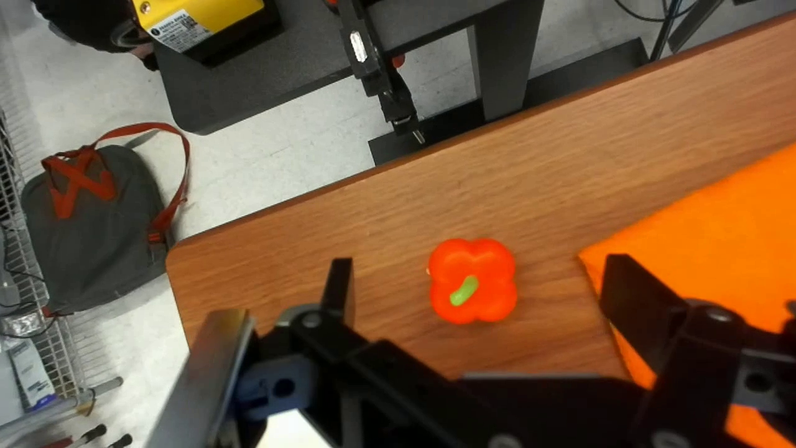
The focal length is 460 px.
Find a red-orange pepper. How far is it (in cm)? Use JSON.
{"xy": [471, 265], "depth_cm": 23.2}
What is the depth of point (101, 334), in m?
1.181
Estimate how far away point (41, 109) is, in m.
1.221
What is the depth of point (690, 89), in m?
0.259
